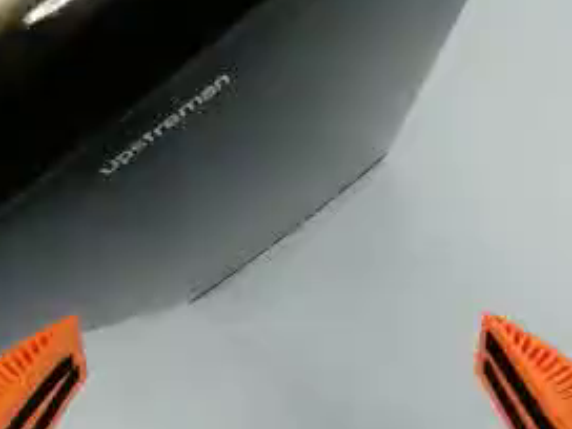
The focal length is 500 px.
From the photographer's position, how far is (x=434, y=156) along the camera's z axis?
0.95 metres

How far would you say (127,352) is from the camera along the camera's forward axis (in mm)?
938

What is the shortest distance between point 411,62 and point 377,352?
23.94 inches

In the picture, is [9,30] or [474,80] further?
[474,80]

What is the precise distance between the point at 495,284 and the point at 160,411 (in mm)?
654

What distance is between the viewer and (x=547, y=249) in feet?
2.99

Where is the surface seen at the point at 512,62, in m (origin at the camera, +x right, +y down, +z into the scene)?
(0.426, -0.287, 0.956)

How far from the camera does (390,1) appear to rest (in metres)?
0.28

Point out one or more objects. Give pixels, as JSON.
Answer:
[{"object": "fridge door", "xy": [194, 144]}]

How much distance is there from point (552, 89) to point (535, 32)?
0.375ft

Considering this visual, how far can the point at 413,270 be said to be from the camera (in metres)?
0.92

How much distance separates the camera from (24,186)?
20.1 centimetres

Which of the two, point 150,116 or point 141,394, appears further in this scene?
point 141,394

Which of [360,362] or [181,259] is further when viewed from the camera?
[360,362]

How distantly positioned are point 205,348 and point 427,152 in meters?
0.55

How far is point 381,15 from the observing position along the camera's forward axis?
0.949 ft

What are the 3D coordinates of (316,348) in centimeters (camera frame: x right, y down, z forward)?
(5.6, 24.5, 91.7)

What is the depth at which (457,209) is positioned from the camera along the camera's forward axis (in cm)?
93.1
